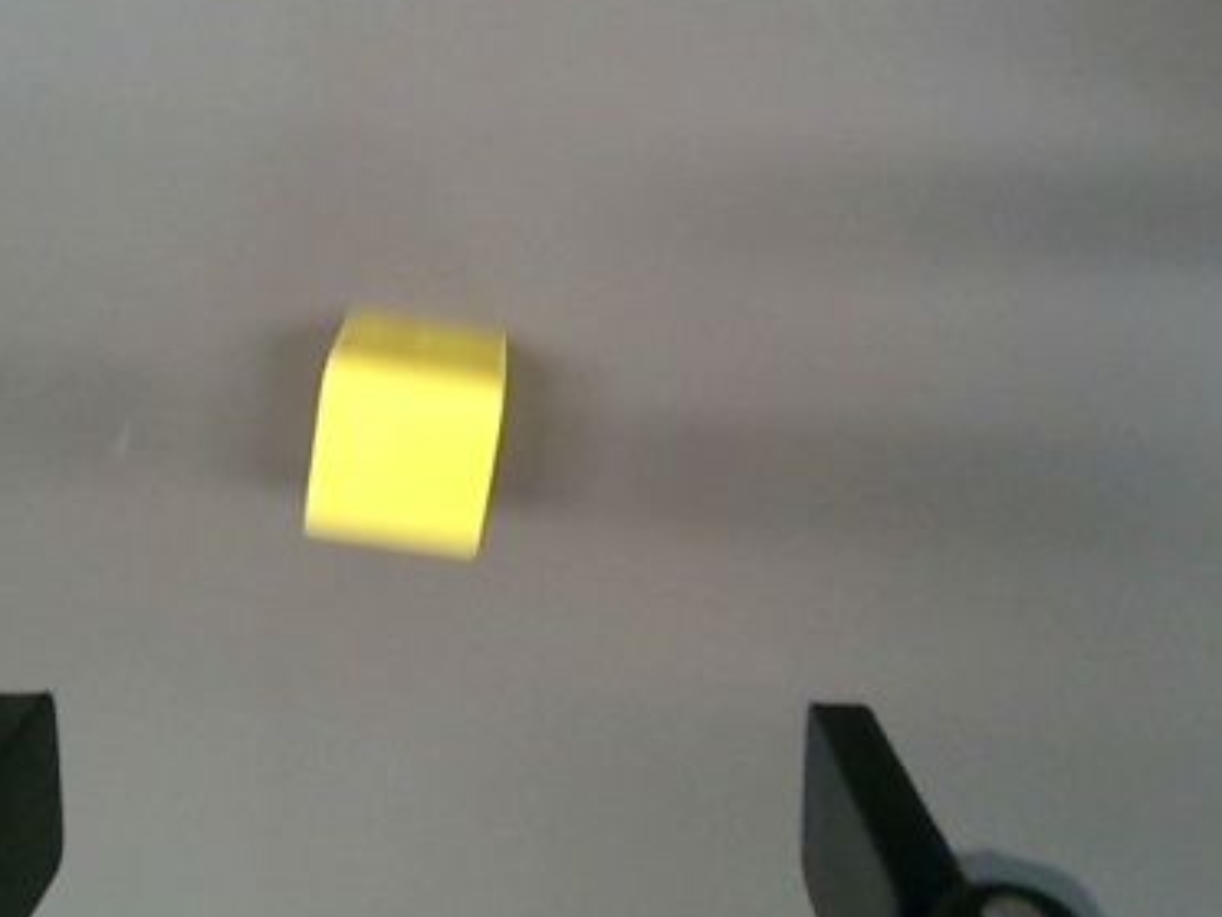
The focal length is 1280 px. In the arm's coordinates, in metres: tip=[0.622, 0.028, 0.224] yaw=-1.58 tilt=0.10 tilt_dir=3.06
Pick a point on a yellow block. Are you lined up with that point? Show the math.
Yellow block: pixel (412, 389)
Going straight down, the gripper lands at: (489, 305)
Gap right in the image: about -0.021 m
Gap up in the image: about -0.011 m
Image right, in the arm's axes = (cos(yaw), sin(yaw)) = (cos(-1.58), sin(-1.58)) = (-0.009, -1.000)
Image up, in the arm's axes = (-sin(yaw), cos(yaw)) = (1.000, -0.009)
Move = gap right * image right + gap up * image up = -0.021 * (-0.009, -1.000) + (-0.011) * (1.000, -0.009) = (-0.011, 0.021) m
Target = tip + move = (0.622, 0.028) + (-0.011, 0.021) = (0.611, 0.049) m
Distance to move = sqrt((-0.011)^2 + 0.021^2) = 0.024 m
Lined up (within 0.02 m)? 0.024 >= 0.02, so no
